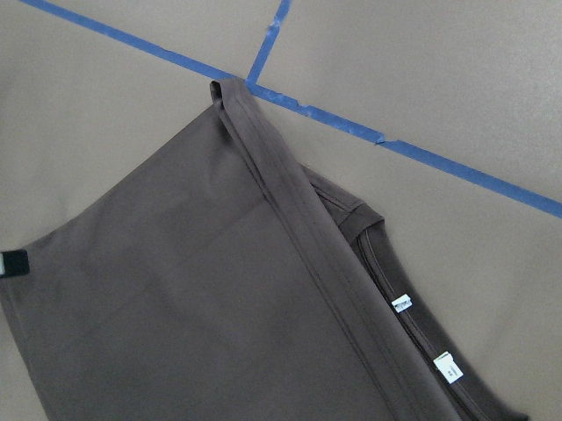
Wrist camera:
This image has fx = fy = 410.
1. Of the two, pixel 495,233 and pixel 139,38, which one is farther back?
pixel 139,38
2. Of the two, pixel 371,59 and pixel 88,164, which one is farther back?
pixel 88,164
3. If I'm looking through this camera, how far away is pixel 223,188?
352 mm
